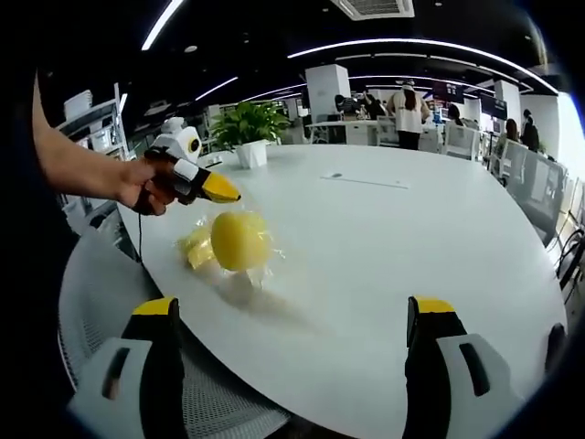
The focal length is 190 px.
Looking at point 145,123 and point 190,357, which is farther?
point 145,123

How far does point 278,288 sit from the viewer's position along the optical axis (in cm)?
26.5

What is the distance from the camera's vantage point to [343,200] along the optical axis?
47.1cm

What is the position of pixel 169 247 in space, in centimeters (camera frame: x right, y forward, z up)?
(-30.3, 39.4, -7.7)

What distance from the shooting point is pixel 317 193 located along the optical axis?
532 millimetres

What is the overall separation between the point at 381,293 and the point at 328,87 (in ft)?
19.227

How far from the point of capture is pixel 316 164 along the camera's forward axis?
0.792 meters

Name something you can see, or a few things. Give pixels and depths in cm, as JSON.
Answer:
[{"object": "white desk", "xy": [384, 247], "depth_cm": 30.2}, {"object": "rounded block", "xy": [240, 241], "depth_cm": 21.7}]

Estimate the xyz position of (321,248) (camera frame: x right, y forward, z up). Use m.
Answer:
(0.047, 0.330, -0.057)

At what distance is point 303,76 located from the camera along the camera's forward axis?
15.760ft

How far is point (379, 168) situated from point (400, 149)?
0.411 metres

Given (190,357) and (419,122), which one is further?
(419,122)

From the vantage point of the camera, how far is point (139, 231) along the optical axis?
49.6 centimetres

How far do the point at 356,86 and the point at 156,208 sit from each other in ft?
23.391

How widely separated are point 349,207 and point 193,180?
339 millimetres

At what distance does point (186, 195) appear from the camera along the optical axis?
0.791 ft

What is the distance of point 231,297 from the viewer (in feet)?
0.842
